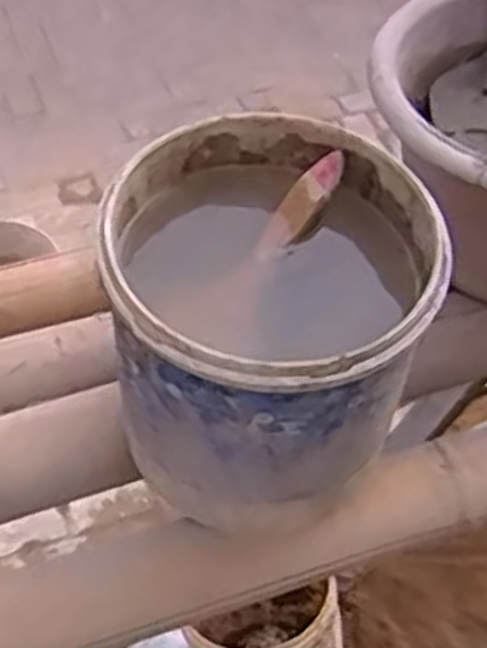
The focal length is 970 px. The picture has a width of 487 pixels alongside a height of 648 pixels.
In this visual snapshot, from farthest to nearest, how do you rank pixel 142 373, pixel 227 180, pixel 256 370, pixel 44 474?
pixel 44 474 → pixel 227 180 → pixel 142 373 → pixel 256 370

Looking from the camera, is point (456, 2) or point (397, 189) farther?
point (456, 2)

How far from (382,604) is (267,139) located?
1640mm

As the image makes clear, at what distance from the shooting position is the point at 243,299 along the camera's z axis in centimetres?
54.4

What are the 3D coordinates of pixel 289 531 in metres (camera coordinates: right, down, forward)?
(0.028, 0.129, 0.602)

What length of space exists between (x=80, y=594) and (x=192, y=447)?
5.49 inches

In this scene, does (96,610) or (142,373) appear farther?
(96,610)

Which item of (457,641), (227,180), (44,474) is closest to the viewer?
(227,180)

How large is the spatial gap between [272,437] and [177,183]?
16.1 centimetres

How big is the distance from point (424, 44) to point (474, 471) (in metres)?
0.298

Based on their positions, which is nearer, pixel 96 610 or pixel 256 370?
pixel 256 370

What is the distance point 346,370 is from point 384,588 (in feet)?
5.574

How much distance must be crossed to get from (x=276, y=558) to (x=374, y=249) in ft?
0.656

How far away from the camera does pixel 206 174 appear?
0.564 metres

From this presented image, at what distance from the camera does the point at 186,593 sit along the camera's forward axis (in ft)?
1.957

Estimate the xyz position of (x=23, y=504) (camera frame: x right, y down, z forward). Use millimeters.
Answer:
(-144, 118, 640)

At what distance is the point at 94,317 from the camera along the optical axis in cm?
69.3

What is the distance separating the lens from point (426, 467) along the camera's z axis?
0.630 m

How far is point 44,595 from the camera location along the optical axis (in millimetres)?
591

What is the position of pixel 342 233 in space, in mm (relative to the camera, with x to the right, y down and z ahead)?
(60, -56, 590)

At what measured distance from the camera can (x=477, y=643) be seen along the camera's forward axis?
1.920m

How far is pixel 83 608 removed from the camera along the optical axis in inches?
23.28

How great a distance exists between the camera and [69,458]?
64.5cm
